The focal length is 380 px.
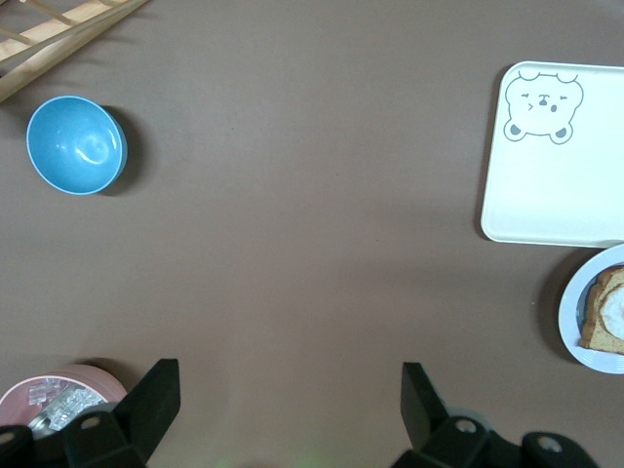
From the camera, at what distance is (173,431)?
2.190 feet

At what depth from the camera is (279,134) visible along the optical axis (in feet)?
1.87

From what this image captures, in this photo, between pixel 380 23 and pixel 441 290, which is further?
pixel 441 290

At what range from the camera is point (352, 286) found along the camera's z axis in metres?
0.62

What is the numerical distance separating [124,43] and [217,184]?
9.54 inches

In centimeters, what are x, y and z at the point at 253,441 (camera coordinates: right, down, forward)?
(-10.9, 36.2, 67.1)

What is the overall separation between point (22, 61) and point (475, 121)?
2.185ft

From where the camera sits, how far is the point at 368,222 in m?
0.60

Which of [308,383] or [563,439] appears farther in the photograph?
[308,383]

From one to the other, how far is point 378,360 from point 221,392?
27.7cm

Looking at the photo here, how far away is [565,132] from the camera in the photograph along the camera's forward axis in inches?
22.27

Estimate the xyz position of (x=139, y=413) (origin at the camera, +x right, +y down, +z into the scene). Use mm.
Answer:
(-55, 55, 118)

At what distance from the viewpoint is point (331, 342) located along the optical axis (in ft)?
2.08

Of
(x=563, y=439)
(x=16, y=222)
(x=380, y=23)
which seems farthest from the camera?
(x=16, y=222)

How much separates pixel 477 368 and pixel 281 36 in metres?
0.62

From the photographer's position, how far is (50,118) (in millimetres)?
533

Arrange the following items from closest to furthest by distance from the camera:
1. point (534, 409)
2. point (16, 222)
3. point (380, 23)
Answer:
point (380, 23) < point (16, 222) < point (534, 409)

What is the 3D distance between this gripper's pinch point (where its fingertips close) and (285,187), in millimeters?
446

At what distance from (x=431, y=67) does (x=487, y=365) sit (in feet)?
1.61

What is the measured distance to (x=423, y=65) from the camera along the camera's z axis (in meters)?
0.55

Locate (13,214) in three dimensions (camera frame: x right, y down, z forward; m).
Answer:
(-0.481, -0.037, 0.596)

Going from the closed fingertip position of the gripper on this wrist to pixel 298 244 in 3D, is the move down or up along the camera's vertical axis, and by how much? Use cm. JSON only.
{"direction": "up", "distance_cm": 5.3}

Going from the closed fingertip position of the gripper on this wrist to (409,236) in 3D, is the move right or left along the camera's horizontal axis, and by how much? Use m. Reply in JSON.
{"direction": "right", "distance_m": 0.159}

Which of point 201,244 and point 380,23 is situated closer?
point 380,23

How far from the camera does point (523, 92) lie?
0.56 meters

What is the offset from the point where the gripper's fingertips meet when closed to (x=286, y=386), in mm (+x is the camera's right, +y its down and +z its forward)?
(-40, 193, 486)

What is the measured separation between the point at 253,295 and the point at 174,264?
0.454ft
